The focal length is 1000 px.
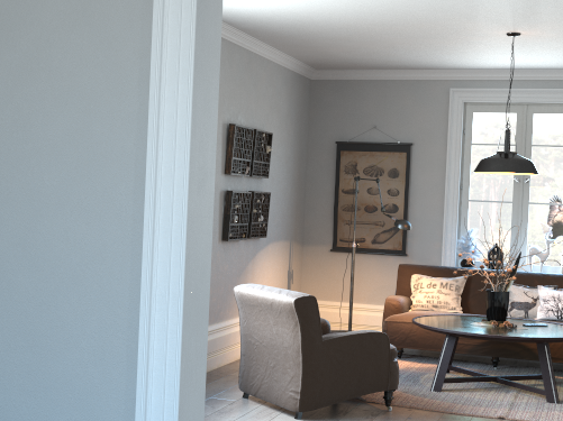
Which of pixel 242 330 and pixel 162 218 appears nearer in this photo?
pixel 162 218

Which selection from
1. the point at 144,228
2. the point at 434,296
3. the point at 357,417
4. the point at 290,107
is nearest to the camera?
the point at 144,228

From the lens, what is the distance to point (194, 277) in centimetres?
314

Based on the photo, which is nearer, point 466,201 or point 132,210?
point 132,210

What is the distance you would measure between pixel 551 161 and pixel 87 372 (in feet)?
24.4

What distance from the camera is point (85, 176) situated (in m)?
3.17

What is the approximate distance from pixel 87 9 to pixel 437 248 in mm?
7294

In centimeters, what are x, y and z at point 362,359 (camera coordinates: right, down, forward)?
(52, 97, 651)

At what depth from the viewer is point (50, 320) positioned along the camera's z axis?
3.20 m

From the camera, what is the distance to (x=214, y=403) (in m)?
6.65

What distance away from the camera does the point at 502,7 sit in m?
6.79

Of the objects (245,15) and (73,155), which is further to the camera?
(245,15)

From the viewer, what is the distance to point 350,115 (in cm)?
1031

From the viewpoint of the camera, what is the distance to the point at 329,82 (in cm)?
1038

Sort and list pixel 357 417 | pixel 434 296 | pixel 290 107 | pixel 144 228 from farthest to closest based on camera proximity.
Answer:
pixel 290 107 > pixel 434 296 > pixel 357 417 > pixel 144 228

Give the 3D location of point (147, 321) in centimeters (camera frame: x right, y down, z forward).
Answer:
(-41, 34, 306)

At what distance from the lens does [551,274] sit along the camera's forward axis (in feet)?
30.2

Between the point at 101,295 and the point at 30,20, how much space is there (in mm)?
934

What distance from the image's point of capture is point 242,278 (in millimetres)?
8645

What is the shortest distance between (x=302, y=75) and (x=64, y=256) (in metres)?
7.17

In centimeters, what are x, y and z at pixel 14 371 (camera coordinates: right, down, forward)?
(-89, 53, 325)

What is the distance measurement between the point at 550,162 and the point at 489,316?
2562 millimetres

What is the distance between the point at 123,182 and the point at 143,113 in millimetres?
226
